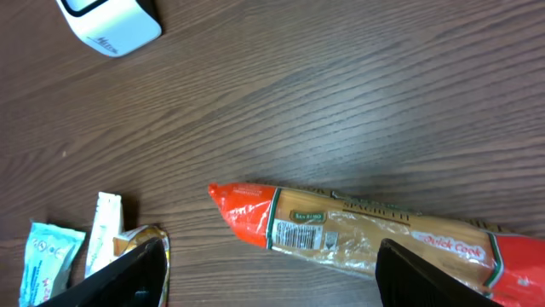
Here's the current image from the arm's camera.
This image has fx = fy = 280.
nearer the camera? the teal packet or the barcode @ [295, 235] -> The barcode
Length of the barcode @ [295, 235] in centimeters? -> Approx. 4.2 cm
